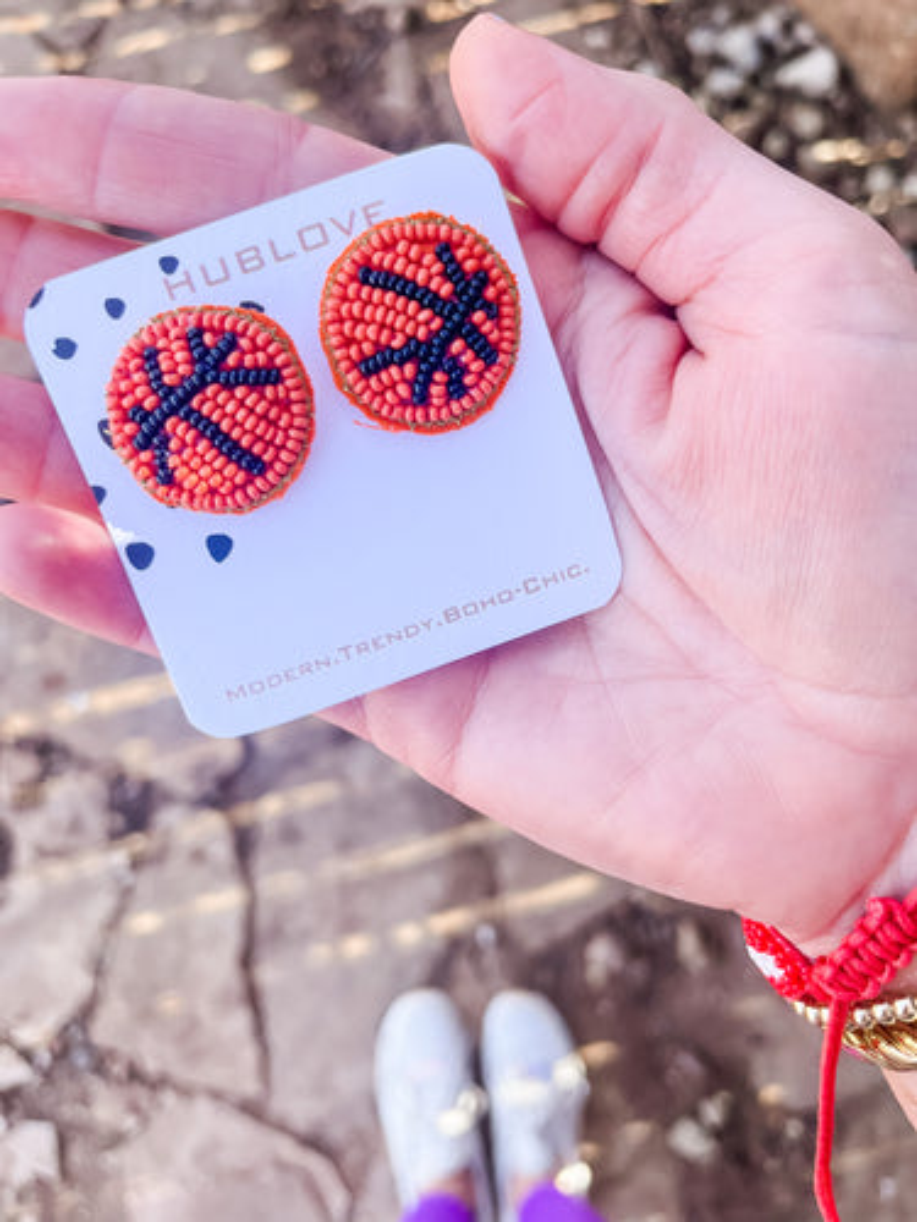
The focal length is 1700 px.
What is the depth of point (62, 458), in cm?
22.3
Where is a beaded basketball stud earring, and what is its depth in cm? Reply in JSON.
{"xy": [421, 323], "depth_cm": 21.0}
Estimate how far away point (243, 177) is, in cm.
21.9
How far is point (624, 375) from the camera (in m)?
0.22
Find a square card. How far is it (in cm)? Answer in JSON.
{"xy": [358, 482], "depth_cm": 21.9}
